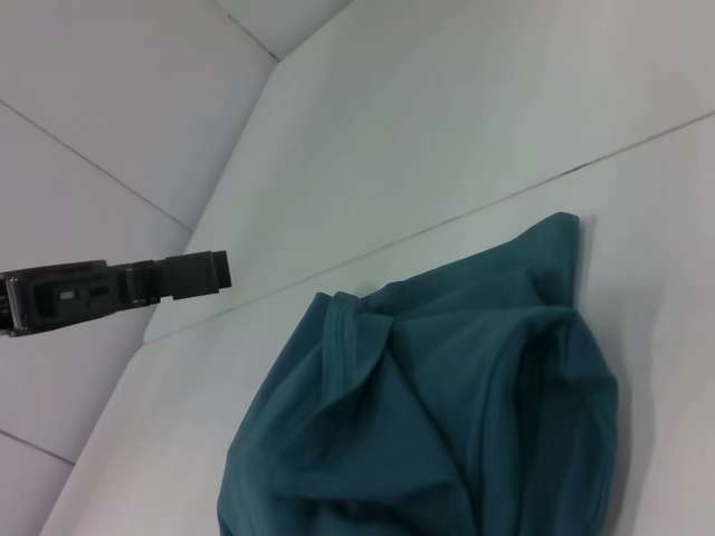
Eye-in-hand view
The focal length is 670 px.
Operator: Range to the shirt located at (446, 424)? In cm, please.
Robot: 36.1 centimeters
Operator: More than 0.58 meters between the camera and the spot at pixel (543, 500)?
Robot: no
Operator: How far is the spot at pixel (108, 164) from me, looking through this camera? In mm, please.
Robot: 1007 millimeters
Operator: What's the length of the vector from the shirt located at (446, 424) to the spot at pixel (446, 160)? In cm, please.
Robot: 28.9 centimeters
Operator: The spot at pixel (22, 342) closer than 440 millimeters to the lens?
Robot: no
